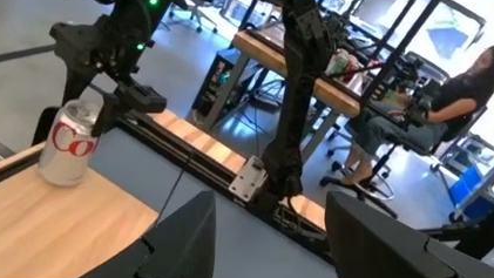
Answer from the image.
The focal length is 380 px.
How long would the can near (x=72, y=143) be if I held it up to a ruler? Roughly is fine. Around 132 mm.
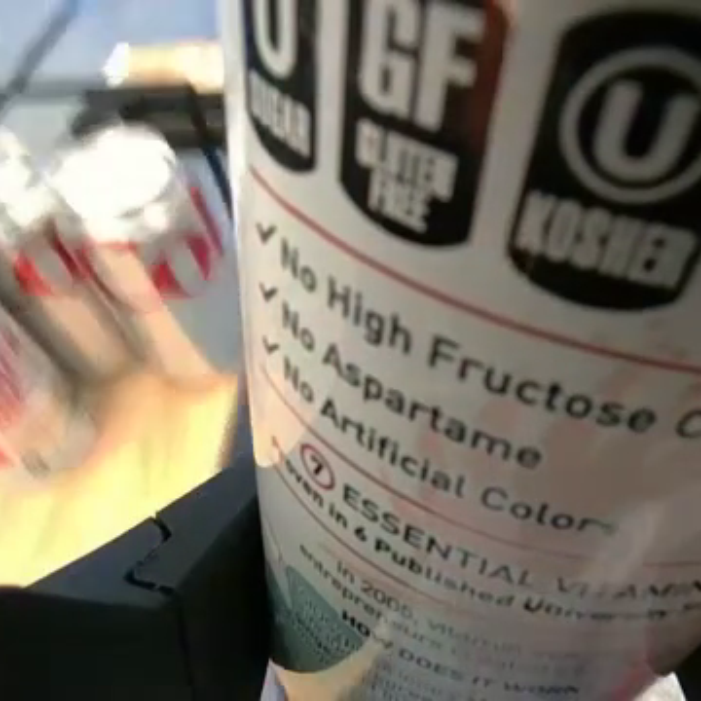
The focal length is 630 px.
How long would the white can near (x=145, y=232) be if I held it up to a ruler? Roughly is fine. Around 138 mm.
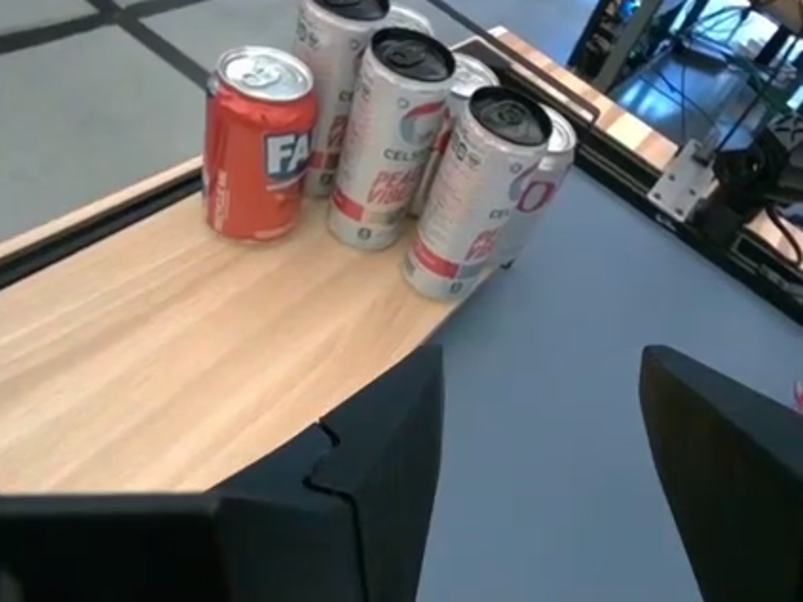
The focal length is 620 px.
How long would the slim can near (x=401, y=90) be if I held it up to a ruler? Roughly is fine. Around 164 mm.
